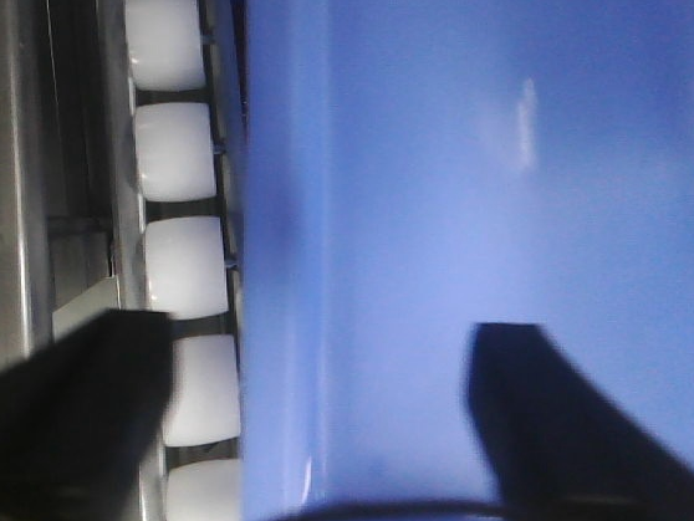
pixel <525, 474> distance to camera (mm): 85
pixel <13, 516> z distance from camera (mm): 66
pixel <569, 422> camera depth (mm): 87
